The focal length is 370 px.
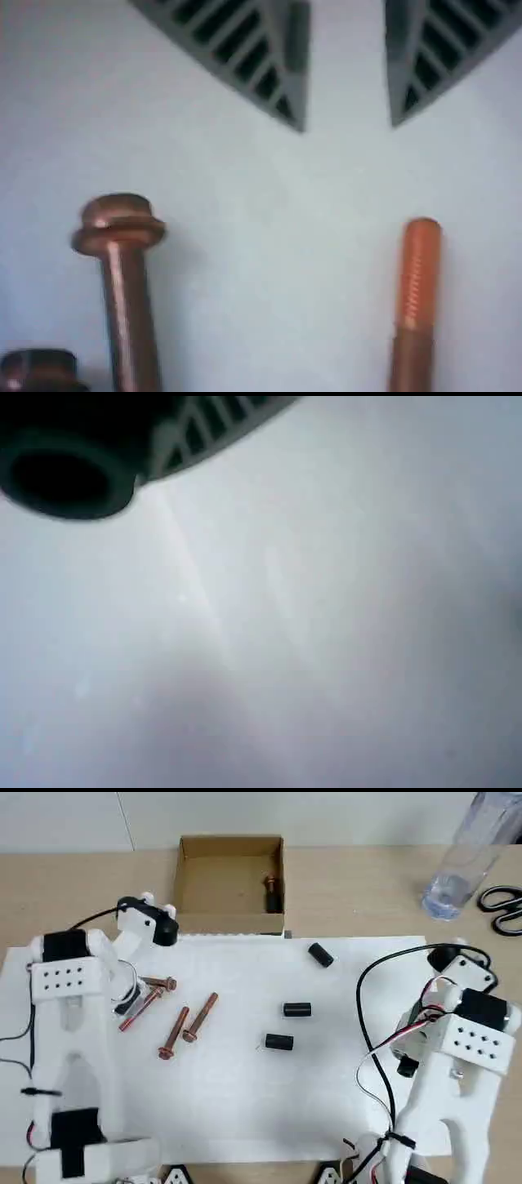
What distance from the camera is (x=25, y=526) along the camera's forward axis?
20.3 centimetres

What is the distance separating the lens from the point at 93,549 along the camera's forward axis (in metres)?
0.209
